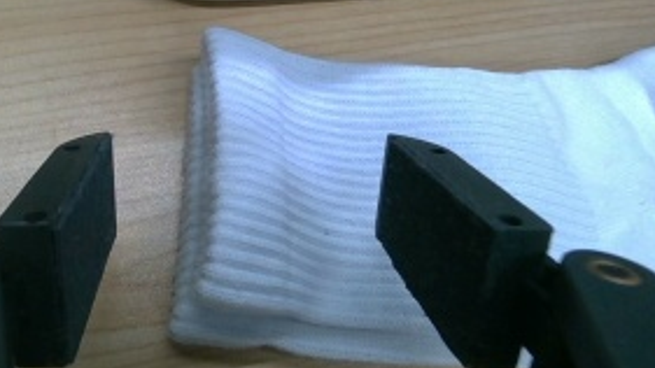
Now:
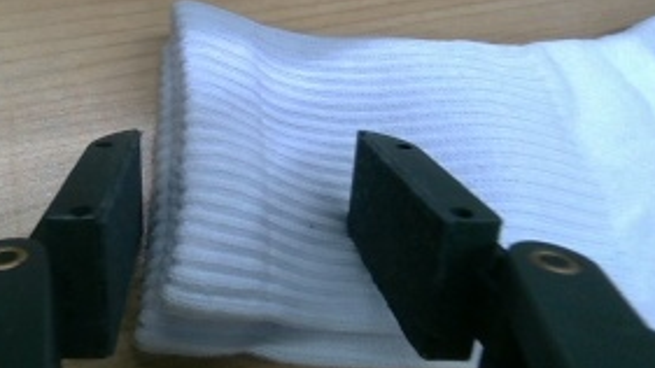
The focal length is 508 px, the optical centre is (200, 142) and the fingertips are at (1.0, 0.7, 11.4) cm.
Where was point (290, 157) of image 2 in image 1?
[309, 170]
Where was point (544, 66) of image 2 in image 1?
[539, 93]
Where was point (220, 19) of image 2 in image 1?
[246, 45]
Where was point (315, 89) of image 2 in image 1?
[332, 109]
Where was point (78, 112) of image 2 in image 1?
[113, 127]
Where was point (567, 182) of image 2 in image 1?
[560, 198]
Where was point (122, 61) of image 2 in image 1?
[154, 81]
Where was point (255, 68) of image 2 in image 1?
[277, 90]
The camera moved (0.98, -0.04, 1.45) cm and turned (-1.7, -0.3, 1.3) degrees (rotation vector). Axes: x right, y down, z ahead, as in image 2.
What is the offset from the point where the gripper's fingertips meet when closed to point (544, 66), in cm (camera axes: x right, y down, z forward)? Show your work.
Match in image 1: (539, 93)
Lens distortion: small
Without the rotation = (539, 93) rotated by (1.7, 0.3, -1.3) degrees = (543, 70)
Parallax in y = 70 − 66 = 4 px, too small to triangulate
Estimated depth ≈ 17.1 cm
Right of the camera = (x − centre x) × depth / focal length = (544 − 200) × 17.1 / 508 = 11.6 cm
Down from the camera = (y − centre y) × depth / focal length = (66 − 142) × 17.1 / 508 = -2.6 cm
Offset = (right, down, depth) − fingertips = (11.6, -2.6, 17.1) − (1.0, 0.7, 11.4) = (10.6, -3.3, 5.7) cm
Would the fingertips close on that exact spot? no
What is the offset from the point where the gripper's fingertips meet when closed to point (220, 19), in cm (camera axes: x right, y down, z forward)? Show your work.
Match in image 1: (246, 45)
Lens distortion: small
Without the rotation = (246, 45) rotated by (1.7, 0.3, -1.3) degrees = (247, 28)
Parallax in x = 247 − 220 = 27 px
Pixels from centre = 247 − 200 = 47 px
Depth = (focal length × move right − pixels from centre × move ahead) / parallax = (508 × 0.98 − 47 × 1.45) / 27 = (497.84 − 68.15) / 27 = 429.69 / 27 = 15.9 cm
Right of the camera = (x − centre x) × depth / focal length = (220 − 200) × 15.9 / 508 = 0.6 cm
Down from the camera = (y − centre y) × depth / focal length = (19 − 142) × 15.9 / 508 = -3.8 cm
Offset = (right, down, depth) − fingertips = (0.6, -3.8, 15.9) − (1.0, 0.7, 11.4) = (-0.4, -4.5, 4.5) cm
Would the fingertips close on that exact spot? no
